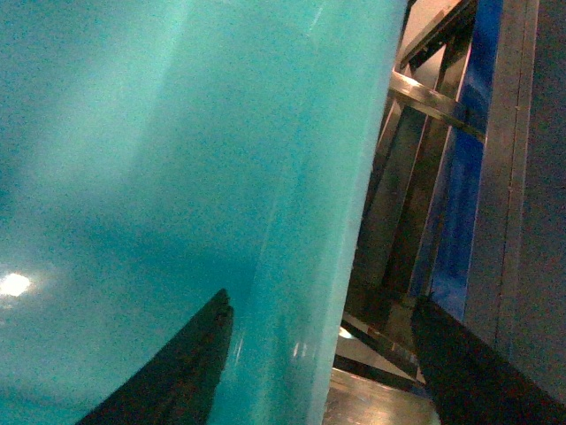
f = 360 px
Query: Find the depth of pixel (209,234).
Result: 16 cm
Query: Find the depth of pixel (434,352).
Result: 9 cm
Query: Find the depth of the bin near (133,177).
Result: 16 cm
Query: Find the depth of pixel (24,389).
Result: 14 cm
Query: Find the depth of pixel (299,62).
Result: 18 cm
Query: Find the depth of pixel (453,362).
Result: 8 cm
